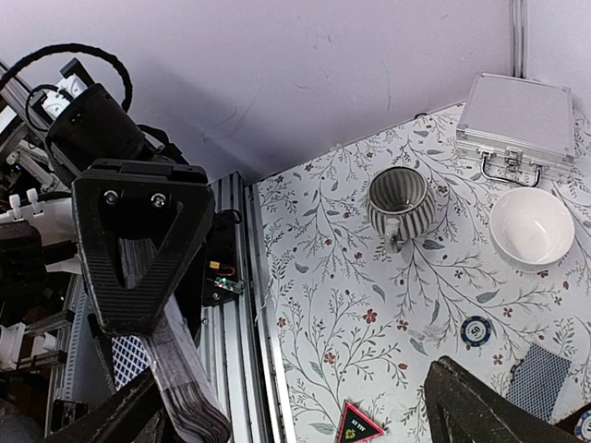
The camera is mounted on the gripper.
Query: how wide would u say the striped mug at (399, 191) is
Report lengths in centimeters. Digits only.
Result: 9.3
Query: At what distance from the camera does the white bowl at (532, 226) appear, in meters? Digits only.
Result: 0.348
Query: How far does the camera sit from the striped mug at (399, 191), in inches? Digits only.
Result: 17.5
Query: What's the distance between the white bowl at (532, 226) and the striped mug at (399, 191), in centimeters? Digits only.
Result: 20.3
